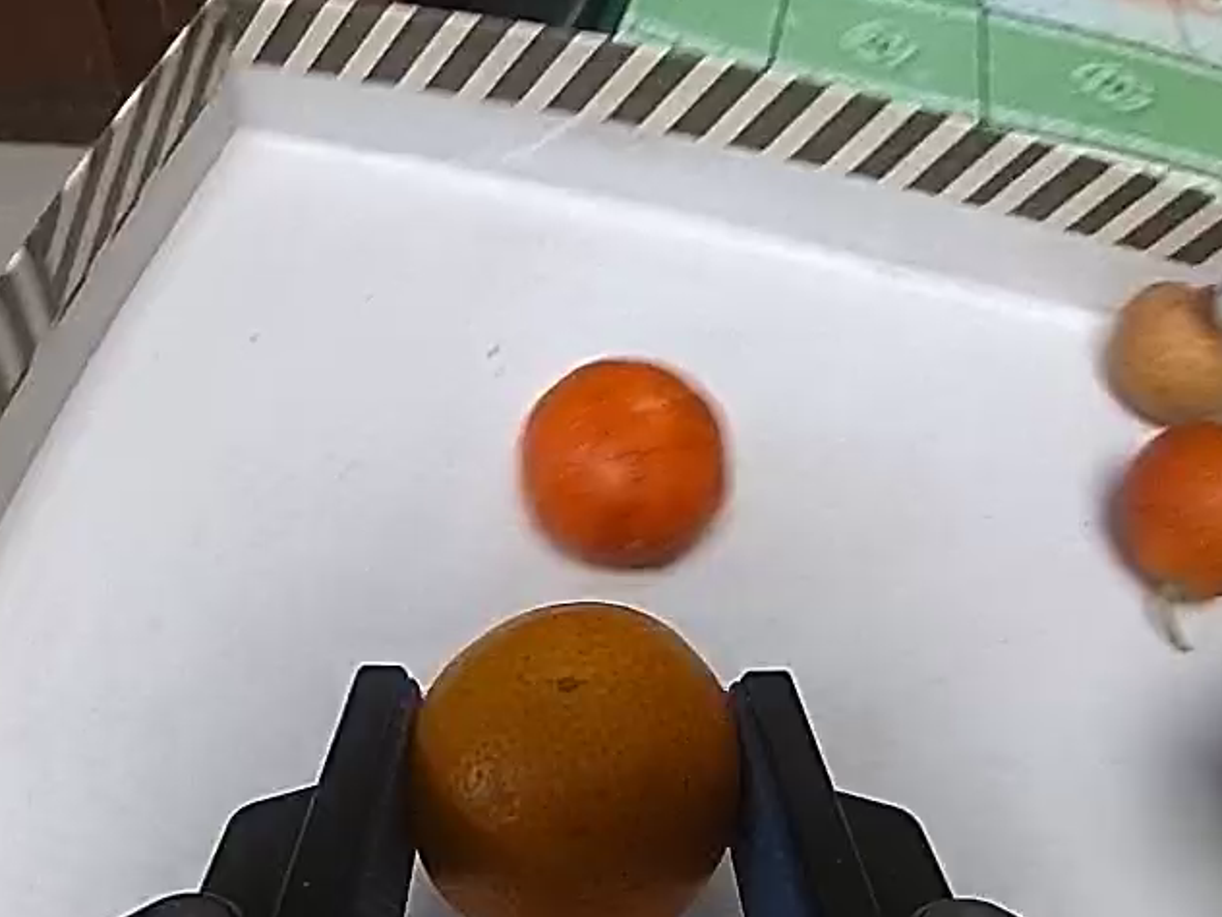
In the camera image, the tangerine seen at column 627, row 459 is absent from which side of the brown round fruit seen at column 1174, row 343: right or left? right
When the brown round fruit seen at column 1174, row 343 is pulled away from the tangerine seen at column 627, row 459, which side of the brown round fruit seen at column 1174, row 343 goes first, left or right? right
